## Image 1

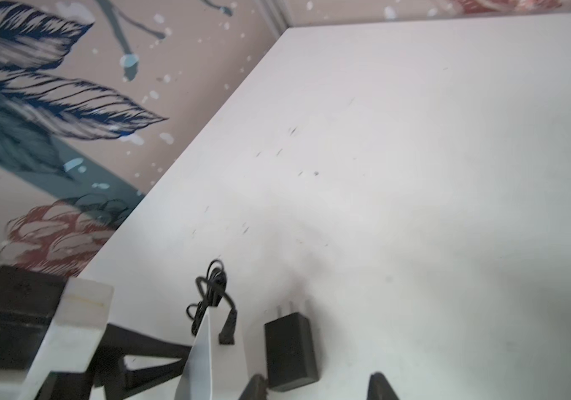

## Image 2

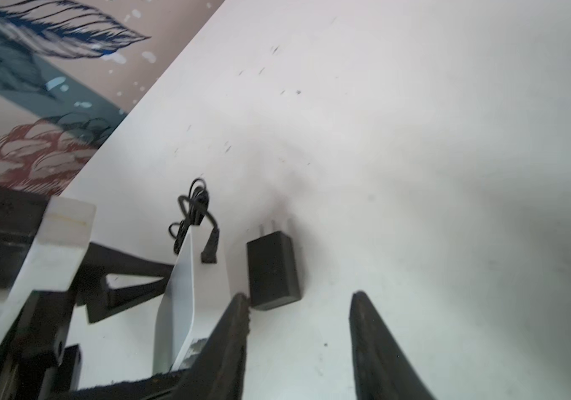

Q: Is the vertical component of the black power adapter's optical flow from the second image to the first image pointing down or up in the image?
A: down
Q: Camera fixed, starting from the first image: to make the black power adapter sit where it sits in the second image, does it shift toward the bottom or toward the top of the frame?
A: toward the top
